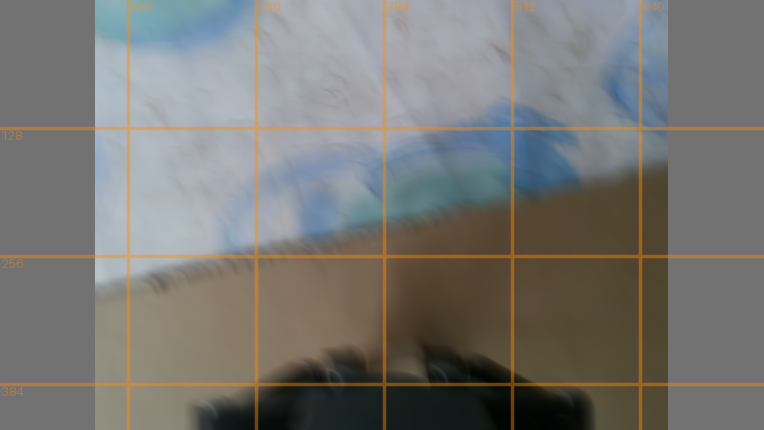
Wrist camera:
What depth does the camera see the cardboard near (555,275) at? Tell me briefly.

Roughly 0.28m from the viewpoint.

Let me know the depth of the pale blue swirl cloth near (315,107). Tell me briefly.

0.28m from the camera.

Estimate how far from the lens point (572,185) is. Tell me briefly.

About 0.28m.

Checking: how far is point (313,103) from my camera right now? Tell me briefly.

Depth: 0.28m.

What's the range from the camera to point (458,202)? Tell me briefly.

It's roughly 0.28m from the lens.

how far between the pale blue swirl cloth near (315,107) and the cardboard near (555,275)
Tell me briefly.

0.15m

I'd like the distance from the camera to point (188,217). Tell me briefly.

Depth: 0.28m.

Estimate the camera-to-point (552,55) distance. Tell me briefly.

Maybe 0.27m.

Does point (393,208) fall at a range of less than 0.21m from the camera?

no

